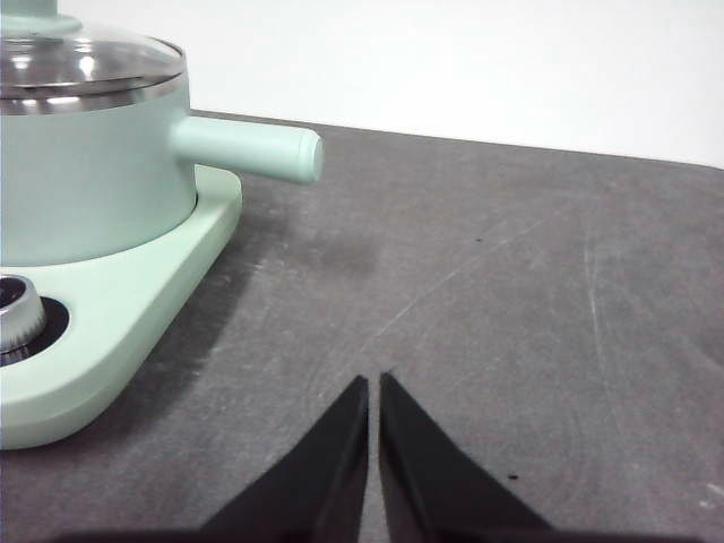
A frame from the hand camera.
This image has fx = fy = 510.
[request] fingertips to the steamer at pixel (85, 158), forward component along the approach axis only, in cm? Return JSON.
[reply] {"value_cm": 15.4}
[request] What's the horizontal offset of the steamer at pixel (85, 158) from the tool tip in this view, in cm? Return JSON. Use signs: + is right.
[reply] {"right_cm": -14.3}
